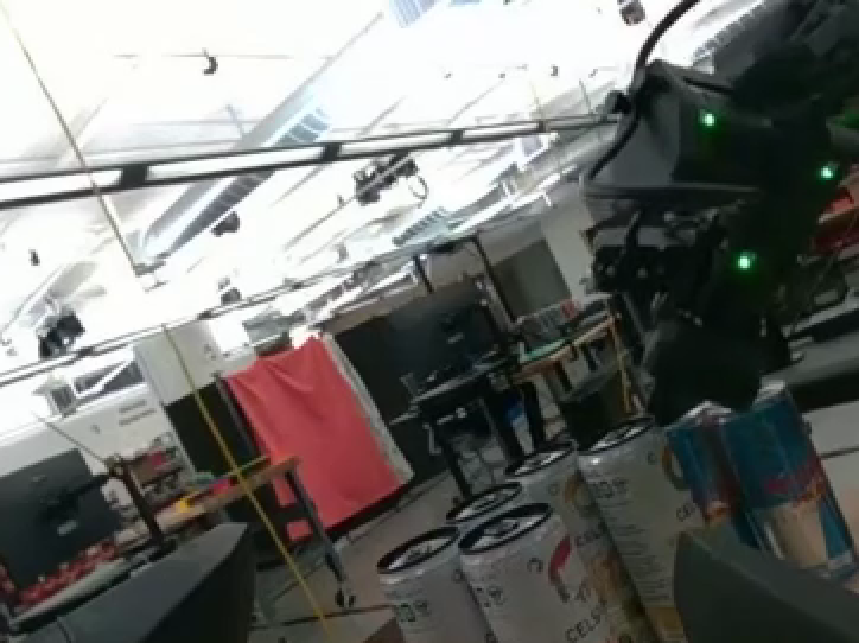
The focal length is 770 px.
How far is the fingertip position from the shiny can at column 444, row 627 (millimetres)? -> 316 mm.
